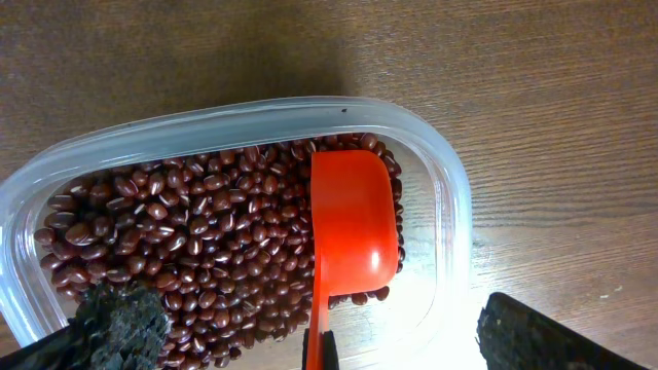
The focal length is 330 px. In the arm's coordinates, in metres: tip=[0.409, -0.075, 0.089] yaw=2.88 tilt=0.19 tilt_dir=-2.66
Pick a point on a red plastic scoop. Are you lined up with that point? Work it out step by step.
Red plastic scoop: at (353, 212)
Spot straight below the gripper: (309, 230)
Offset right in the picture ≈ 0.015 m
Offset up in the picture ≈ 0.015 m
Picture right, in the arm's axes = (cos(yaw), sin(yaw)) = (cos(2.88), sin(2.88)) = (-0.966, 0.259)
Picture up, in the arm's axes = (-sin(yaw), cos(yaw)) = (-0.259, -0.966)
Move = offset right * picture right + offset up * picture up = 0.015 * (-0.966, 0.259) + 0.015 * (-0.259, -0.966) = (-0.018, -0.011) m
New position = tip + move = (0.409, -0.075) + (-0.018, -0.011) = (0.391, -0.086) m
Distance to move = sqrt((-0.018)^2 + (-0.011)^2) = 0.021 m
Lined up (within 0.02 m)? 0.021 >= 0.02, so no
